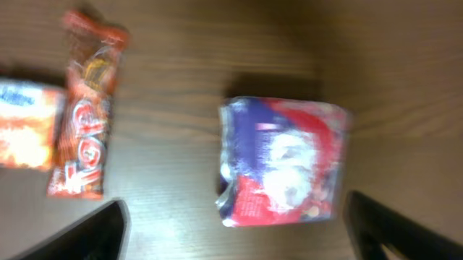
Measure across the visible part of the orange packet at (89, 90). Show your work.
Actual span ≈ 17.3 cm
Edge pixels: (79, 197), (96, 21)
Apparent span = √((96 − 79)² + (197 − 21)²) = 177 px
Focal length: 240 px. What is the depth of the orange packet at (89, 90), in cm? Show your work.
Depth = focal length × actual span / apparent span = 240 × 17.3 / 177 = 23.5 cm
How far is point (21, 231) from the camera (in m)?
0.245
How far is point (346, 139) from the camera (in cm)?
30.7
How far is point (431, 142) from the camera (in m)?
0.340
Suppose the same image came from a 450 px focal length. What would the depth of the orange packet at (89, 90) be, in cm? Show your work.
Depth = focal length × actual span / apparent span = 450 × 17.3 / 177 = 44.0 cm
